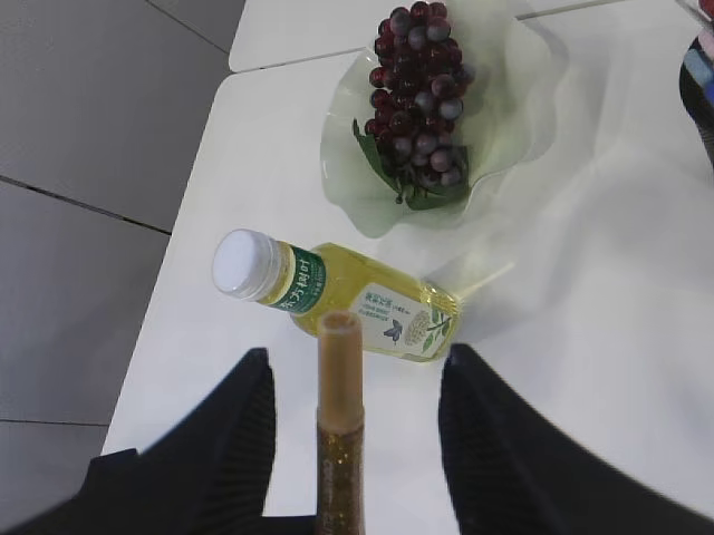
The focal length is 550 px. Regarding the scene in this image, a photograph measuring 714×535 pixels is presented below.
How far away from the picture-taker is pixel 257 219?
2.154ft

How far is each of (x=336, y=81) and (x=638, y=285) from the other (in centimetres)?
40.1

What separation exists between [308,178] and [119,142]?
2.253 feet

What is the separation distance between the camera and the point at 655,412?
33.6 centimetres

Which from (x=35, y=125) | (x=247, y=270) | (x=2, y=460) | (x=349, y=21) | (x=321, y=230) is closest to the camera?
(x=247, y=270)

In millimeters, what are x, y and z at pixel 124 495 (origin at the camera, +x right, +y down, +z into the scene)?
(-29, 31, 68)

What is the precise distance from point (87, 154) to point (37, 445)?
626mm

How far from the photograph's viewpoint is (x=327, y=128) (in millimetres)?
536

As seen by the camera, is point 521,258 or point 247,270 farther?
point 521,258

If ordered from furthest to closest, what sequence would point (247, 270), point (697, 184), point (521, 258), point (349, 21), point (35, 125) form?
point (35, 125)
point (349, 21)
point (521, 258)
point (697, 184)
point (247, 270)

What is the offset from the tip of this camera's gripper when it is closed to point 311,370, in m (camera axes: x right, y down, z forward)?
(-0.045, 0.095, 0.408)

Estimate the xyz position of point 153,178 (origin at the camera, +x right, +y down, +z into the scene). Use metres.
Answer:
(-0.450, -0.147, 1.202)

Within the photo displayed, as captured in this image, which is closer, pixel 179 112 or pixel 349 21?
pixel 349 21

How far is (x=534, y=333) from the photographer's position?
39.9 centimetres

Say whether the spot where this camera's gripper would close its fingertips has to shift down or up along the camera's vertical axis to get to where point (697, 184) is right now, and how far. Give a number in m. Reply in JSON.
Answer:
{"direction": "up", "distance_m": 0.065}

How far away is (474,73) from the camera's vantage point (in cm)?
45.3

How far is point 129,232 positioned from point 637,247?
1079 mm

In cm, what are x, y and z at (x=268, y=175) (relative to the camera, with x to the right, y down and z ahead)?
(-11.1, -8.6, 66.6)

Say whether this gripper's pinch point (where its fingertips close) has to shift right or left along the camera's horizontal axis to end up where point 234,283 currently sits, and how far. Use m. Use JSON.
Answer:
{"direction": "left", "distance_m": 0.067}

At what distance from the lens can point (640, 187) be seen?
0.380 metres

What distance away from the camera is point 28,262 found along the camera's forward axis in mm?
1067

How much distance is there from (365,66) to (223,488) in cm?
49.3

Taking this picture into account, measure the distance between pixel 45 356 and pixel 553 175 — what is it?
110.3cm

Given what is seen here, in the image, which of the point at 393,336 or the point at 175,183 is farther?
the point at 175,183

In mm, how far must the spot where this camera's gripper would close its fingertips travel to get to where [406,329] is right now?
278

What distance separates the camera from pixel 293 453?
0.515m

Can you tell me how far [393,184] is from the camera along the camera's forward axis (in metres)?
0.471
